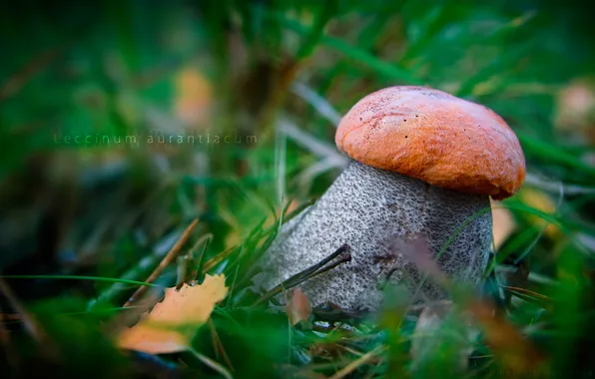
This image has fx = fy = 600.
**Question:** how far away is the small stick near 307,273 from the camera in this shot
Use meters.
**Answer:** Roughly 0.203 meters.

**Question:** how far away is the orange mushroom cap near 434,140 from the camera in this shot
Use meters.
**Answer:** Roughly 0.183 meters.

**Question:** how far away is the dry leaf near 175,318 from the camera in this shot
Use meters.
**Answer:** Roughly 0.169 meters.

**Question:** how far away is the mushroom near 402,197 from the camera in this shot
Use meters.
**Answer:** Roughly 0.204 meters.

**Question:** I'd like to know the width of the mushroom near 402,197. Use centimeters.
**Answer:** About 7.1 centimeters across.

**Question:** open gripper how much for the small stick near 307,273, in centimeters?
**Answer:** Somewhere near 0.3 centimeters.

